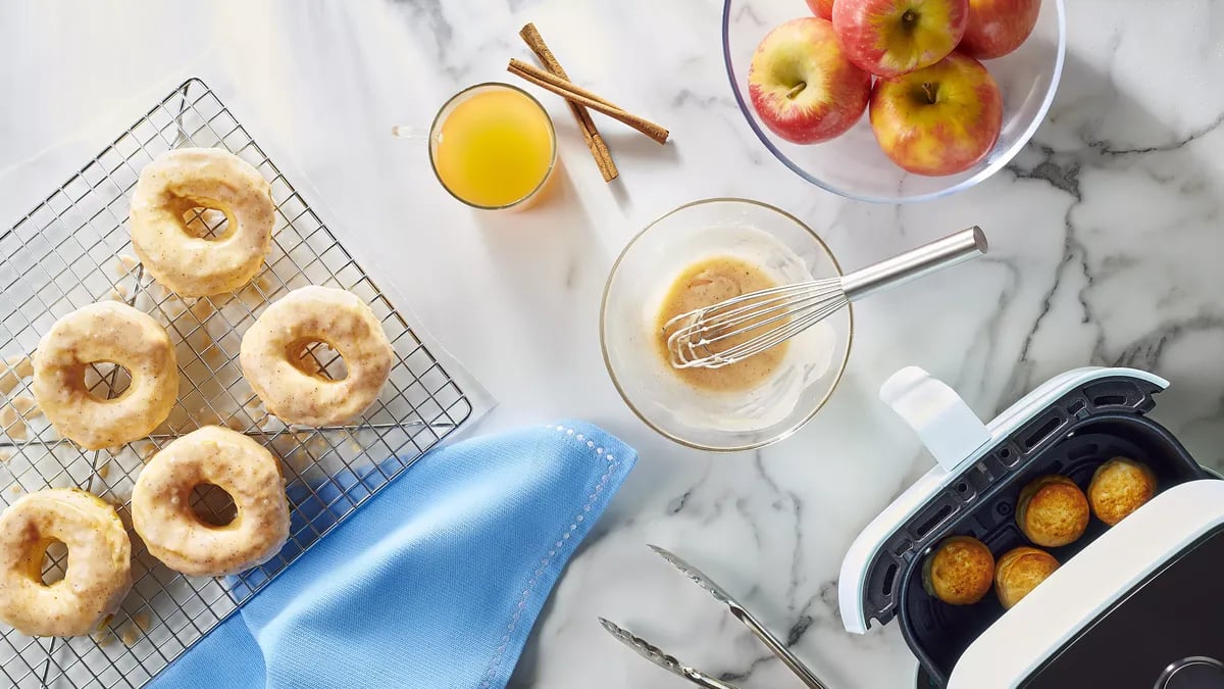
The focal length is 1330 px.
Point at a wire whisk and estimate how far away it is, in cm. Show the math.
Location: (801, 304)
Edge pixels: (668, 351), (984, 238)
Apparent size = sqrt((984 - 668)**2 + (351 - 238)**2) = 336 px
Actual size ~ 19.6 cm
Depth = focal length * actual size / apparent size = 1330 * 19.6 / 336 = 77.6 cm
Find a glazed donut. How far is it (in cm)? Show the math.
Location: (227, 476)
Edge pixels: (133, 507), (287, 500)
Apparent size = sqrt((287 - 133)**2 + (507 - 500)**2) = 154 px
Actual size ~ 9.0 cm
Depth = focal length * actual size / apparent size = 1330 * 9.0 / 154 = 77.7 cm
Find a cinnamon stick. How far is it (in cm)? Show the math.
Location: (585, 98)
Edge pixels: (509, 64), (666, 136)
Apparent size = sqrt((666 - 509)**2 + (136 - 64)**2) = 173 px
Actual size ~ 10.3 cm
Depth = focal length * actual size / apparent size = 1330 * 10.3 / 173 = 79.2 cm
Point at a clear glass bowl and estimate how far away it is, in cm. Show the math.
Location: (651, 290)
Edge pixels: (691, 203), (747, 449)
Apparent size = sqrt((747 - 691)**2 + (449 - 203)**2) = 252 px
Actual size ~ 15.1 cm
Depth = focal length * actual size / apparent size = 1330 * 15.1 / 252 = 79.7 cm
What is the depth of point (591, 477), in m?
0.80
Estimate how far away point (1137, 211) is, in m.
0.81
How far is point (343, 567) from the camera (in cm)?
80.4
